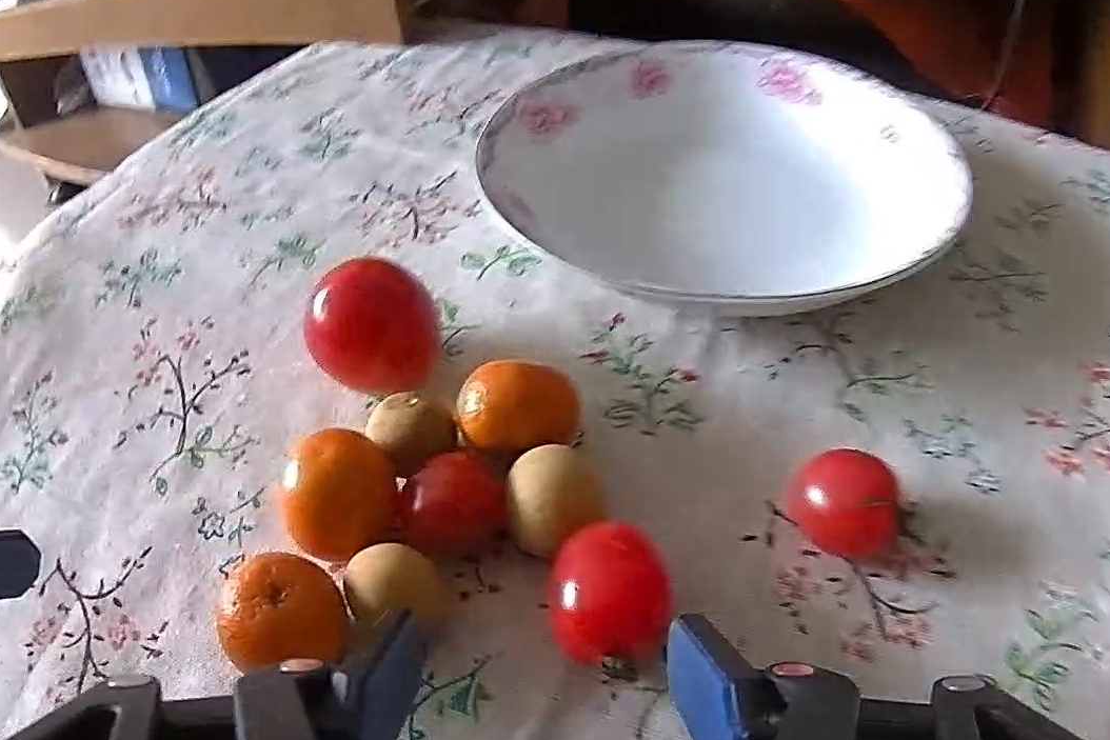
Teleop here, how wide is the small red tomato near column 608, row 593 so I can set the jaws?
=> Around 2.7 centimeters
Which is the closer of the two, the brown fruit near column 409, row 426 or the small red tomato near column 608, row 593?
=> The small red tomato
